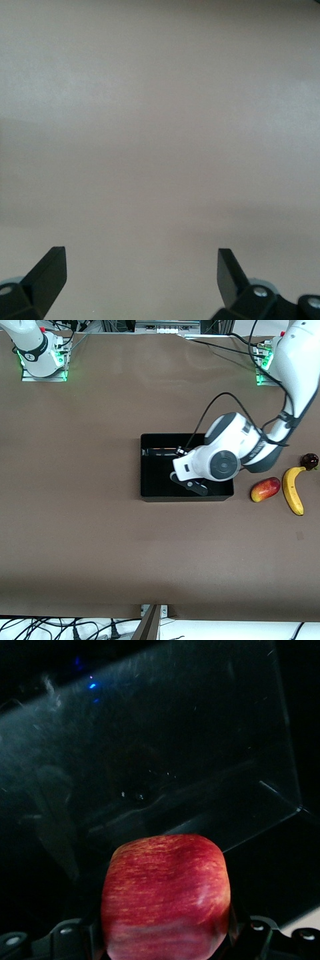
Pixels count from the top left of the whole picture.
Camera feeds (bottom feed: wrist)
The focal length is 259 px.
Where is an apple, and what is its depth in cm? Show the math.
Pixel: (167, 896)
Edge pixels: (102, 897), (230, 897)
Size in the image = 230 - 102 = 128 px
Physical size ≈ 6.3 cm
Distance = focal length × physical size / size in the image = 259 × 6.3 / 128 = 12.7 cm
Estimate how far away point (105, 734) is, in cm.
20.3
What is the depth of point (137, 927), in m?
0.114
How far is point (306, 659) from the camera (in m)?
0.198
